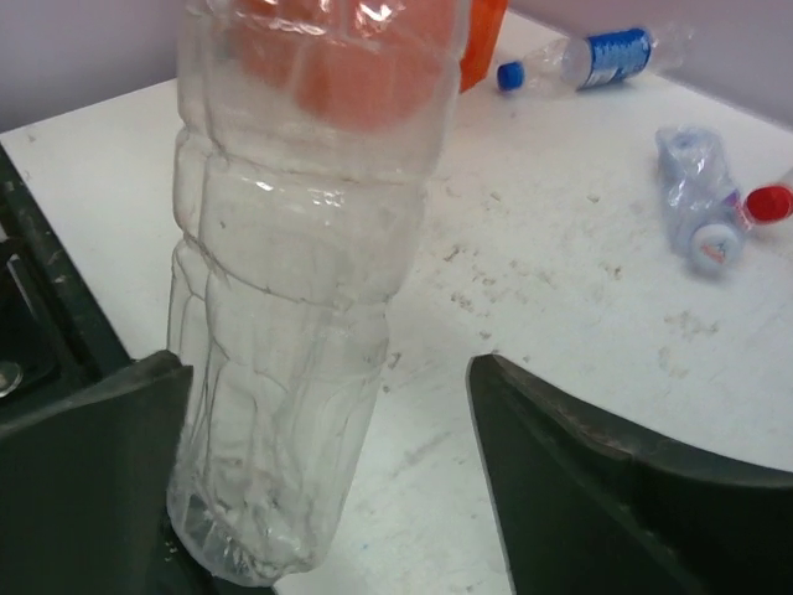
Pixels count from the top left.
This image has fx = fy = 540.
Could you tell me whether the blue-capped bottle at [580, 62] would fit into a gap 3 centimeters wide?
No.

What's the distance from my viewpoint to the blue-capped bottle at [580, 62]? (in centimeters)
The blue-capped bottle at [580, 62] sits about 60.4 centimeters away.

